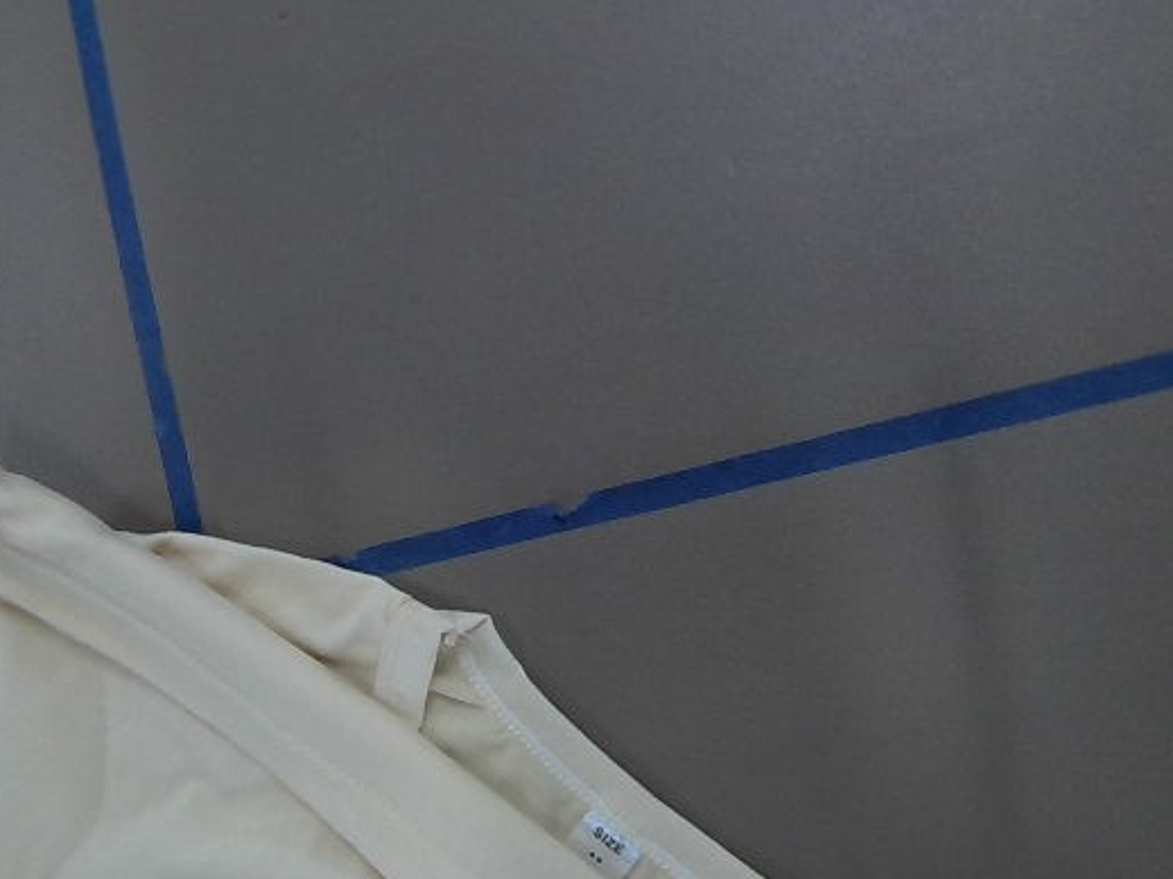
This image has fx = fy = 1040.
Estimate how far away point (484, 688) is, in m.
0.32
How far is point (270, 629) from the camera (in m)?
0.34
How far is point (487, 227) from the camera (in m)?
0.33
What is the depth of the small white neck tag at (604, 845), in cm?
30.6
